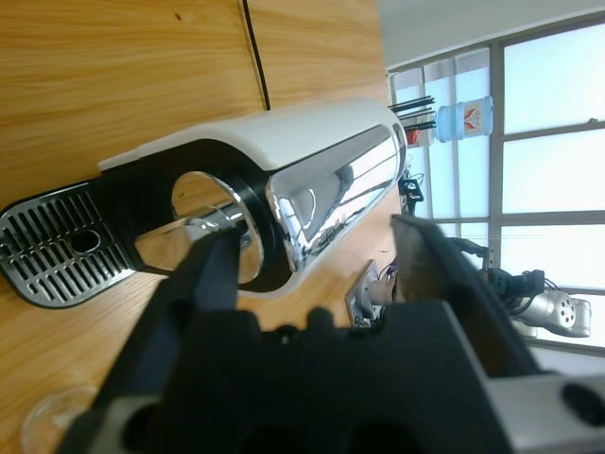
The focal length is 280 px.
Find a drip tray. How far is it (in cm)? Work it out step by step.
Pixel: (61, 255)
Endpoints: (29, 199), (85, 300)
Apparent size = √((85 − 29)² + (300 − 199)²) = 115 px
Actual size ≈ 8.3 cm
Distance = focal length × actual size ÷ apparent size = 280 × 8.3 ÷ 115 = 20.2 cm
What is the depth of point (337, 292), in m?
0.636
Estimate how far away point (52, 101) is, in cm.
21.6
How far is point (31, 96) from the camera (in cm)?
20.5
